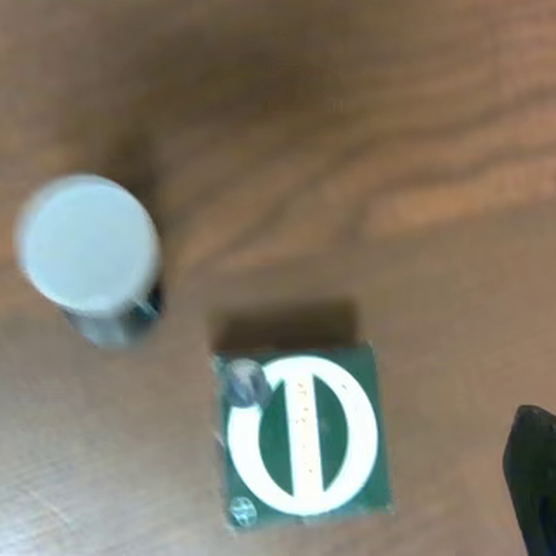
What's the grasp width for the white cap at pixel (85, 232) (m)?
0.031 meters.
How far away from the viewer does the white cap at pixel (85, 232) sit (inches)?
4.9 inches.
